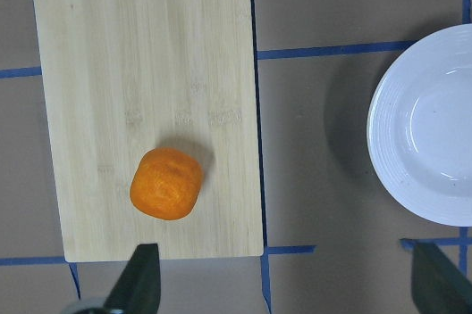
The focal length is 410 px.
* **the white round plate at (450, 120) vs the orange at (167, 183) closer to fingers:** orange
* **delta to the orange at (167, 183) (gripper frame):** left: 9.7 cm, down: 5.0 cm, forward: 25.3 cm
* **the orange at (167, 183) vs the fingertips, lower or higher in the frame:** higher
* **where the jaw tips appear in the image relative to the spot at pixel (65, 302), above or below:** above
